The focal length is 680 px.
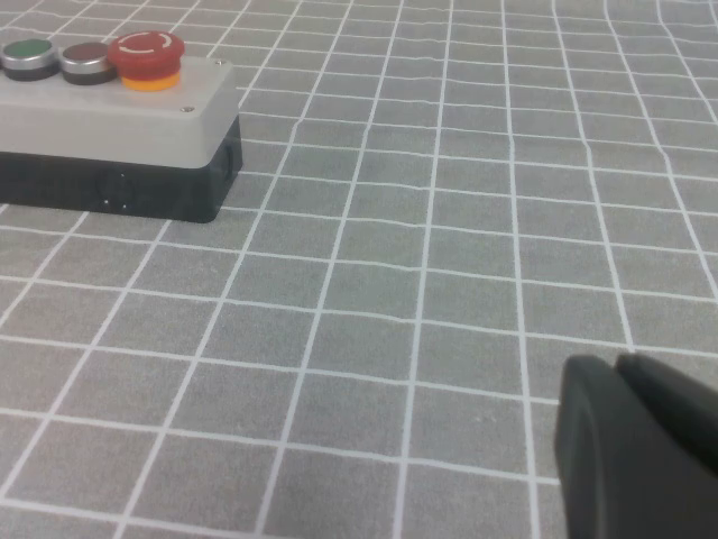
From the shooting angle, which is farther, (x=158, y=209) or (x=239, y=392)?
(x=158, y=209)

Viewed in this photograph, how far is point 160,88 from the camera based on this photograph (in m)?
0.354

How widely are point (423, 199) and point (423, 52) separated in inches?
8.97

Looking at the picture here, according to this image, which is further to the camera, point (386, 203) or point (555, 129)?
point (555, 129)

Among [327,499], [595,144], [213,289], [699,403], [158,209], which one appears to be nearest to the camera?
[699,403]

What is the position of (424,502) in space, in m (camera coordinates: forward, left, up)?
(0.248, -0.027, -0.082)

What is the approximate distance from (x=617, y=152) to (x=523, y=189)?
0.085 metres

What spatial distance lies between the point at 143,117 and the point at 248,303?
10.8 centimetres

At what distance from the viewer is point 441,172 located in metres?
0.427

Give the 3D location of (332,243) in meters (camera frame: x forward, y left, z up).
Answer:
(0.368, 0.009, 0.019)

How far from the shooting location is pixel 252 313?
0.323 metres

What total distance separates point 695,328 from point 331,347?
0.562 ft

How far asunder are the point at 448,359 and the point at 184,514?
0.128 meters

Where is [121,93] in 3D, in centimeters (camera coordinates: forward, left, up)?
(35.1, 11.7, 9.4)

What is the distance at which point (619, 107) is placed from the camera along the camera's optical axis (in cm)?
50.2

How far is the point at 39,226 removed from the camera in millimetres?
375

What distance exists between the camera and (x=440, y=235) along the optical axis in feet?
1.231

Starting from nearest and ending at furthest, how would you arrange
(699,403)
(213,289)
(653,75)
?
(699,403) → (213,289) → (653,75)

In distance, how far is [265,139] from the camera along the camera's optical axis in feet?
1.494

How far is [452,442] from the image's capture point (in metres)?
0.268

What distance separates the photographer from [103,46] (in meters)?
0.363

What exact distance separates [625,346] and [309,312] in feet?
0.481

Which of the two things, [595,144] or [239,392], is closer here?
[239,392]
